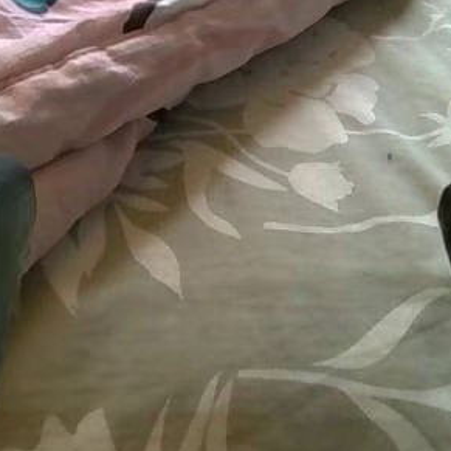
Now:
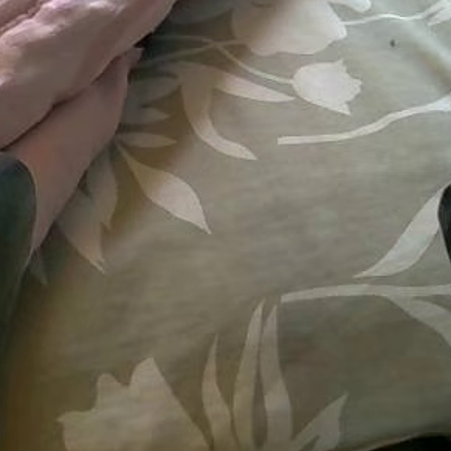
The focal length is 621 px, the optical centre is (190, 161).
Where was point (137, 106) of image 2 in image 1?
[140, 172]
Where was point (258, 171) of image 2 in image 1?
[239, 249]
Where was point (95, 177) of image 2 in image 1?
[86, 227]
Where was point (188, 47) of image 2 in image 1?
[198, 129]
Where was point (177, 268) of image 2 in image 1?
[144, 326]
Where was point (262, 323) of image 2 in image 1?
[216, 395]
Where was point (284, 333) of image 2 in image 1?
[236, 409]
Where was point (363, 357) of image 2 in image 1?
[311, 450]
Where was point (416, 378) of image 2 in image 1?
out of view
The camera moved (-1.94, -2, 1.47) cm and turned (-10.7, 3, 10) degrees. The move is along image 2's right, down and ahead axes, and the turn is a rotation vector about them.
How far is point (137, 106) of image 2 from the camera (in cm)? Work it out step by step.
Match in image 1: (140, 172)
Lens distortion: small
Corrected for the turn = (140, 172) rotated by (10.7, -3, -10) degrees = (99, 67)
Shift in y = 67 - 106 = -39 px
Pixels from centre = 67 - 161 = -94 px
Depth = (focal length * move down - pixels from centre * move ahead) / shift = (621 * (-2) - (-94) * 1.47) / (-39) = (-1242 - (-138.18)) / (-39) = -1103.82 / (-39) = 28.3 cm
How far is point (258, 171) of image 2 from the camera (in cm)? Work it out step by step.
Match in image 1: (239, 249)
Lens distortion: small
Corrected for the turn = (239, 249) rotated by (10.7, -3, -10) degrees = (211, 126)
Shift in x = 211 - 258 = -47 px
Pixels from centre = 211 - 190 = 21 px
Depth = (focal length * move right - pixels from centre * move ahead) / shift = (621 * (-1.94) - 21 * 1.47) / (-47) = (-1204.74 - 30.87) / (-47) = -1235.61 / (-47) = 26.3 cm
